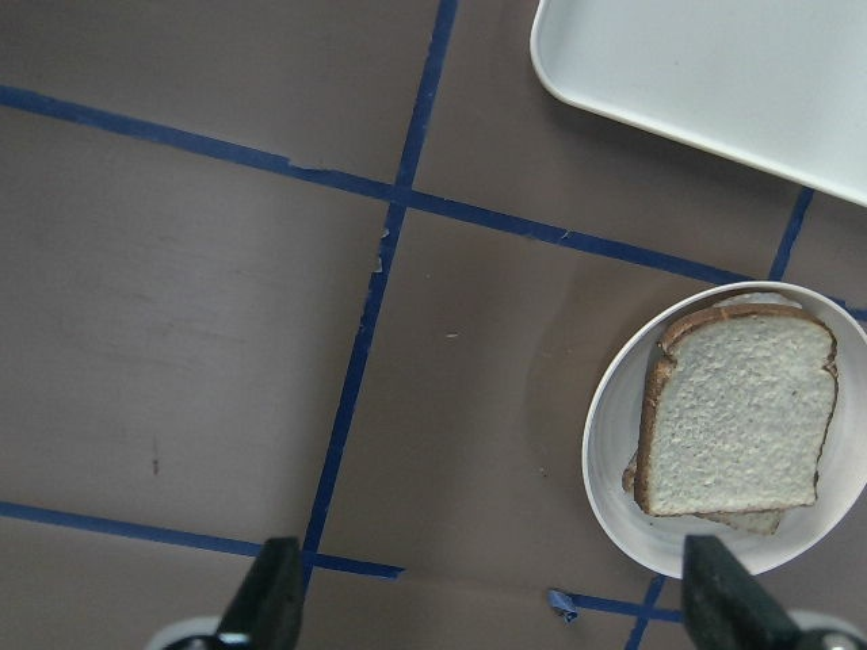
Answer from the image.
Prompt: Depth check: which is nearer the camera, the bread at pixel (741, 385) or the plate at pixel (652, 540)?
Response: The bread

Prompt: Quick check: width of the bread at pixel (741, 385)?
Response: Approx. 10.9 cm

